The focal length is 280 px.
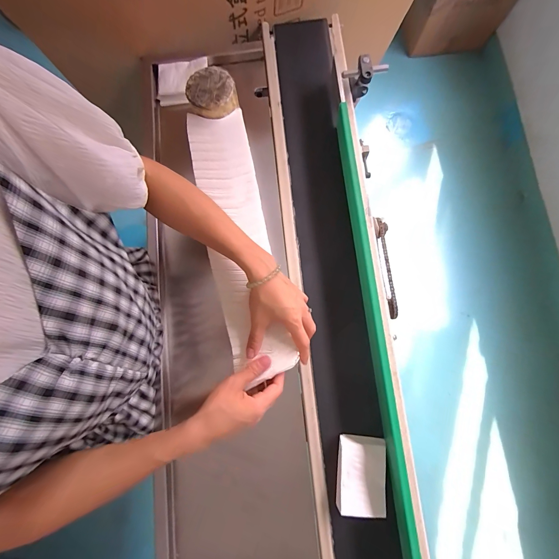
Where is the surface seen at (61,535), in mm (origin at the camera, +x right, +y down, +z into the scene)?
(-958, 1126, 1247)

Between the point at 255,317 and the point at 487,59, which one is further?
the point at 487,59

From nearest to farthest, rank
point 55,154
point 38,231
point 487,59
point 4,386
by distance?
1. point 4,386
2. point 38,231
3. point 55,154
4. point 487,59

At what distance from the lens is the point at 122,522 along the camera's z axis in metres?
1.244

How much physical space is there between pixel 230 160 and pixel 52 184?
0.271 meters

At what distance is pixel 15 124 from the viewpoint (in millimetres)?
222

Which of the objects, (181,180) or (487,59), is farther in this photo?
(487,59)

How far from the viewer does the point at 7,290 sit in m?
0.209

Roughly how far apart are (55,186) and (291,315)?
298 millimetres

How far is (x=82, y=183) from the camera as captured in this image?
0.281m

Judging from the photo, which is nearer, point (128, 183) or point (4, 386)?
point (4, 386)

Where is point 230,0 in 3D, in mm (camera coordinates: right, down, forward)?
(-95, -539, 547)

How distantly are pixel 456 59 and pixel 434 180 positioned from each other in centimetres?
72.2

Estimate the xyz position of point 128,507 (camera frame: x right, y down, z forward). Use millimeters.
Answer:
(-668, 1010, 1252)

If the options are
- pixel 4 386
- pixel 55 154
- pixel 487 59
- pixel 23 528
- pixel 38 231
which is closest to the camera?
pixel 4 386

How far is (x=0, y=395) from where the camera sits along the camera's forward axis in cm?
20.2

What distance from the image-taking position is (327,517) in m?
0.445

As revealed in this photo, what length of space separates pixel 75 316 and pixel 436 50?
7.031ft

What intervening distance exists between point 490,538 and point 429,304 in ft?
4.091

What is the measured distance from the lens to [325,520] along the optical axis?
0.443m

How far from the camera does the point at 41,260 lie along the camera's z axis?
0.747 ft

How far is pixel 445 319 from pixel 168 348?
181.6 cm

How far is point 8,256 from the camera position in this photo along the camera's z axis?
212mm
